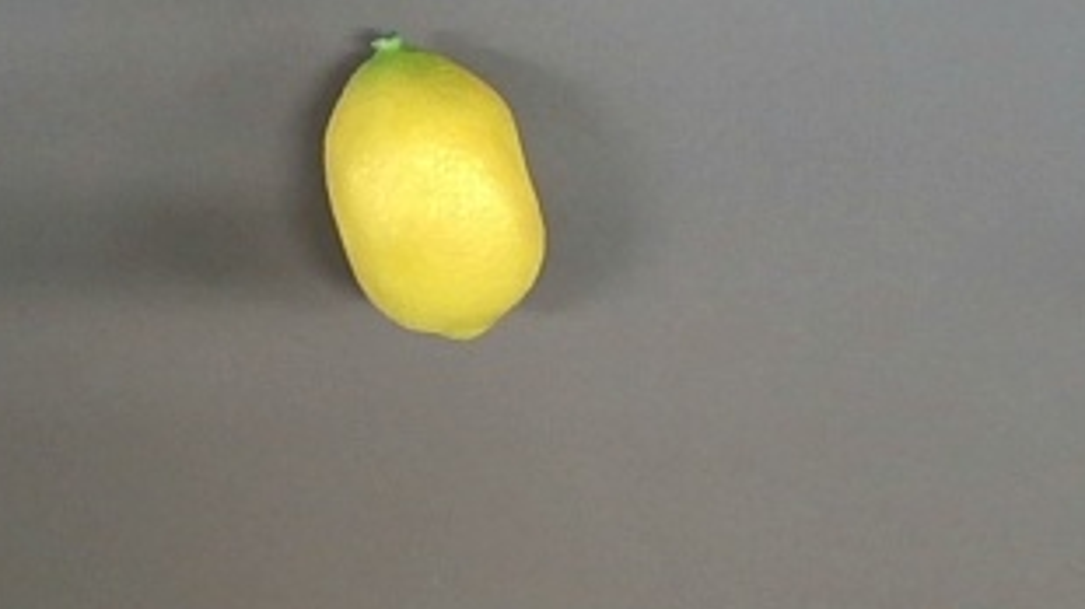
Query: will need to grip the firm oval yellow lemon at pixel (432,190), how wide is it
Result: approximately 6.1cm
Query: real length of the firm oval yellow lemon at pixel (432,190)?
Result: approximately 9.5cm
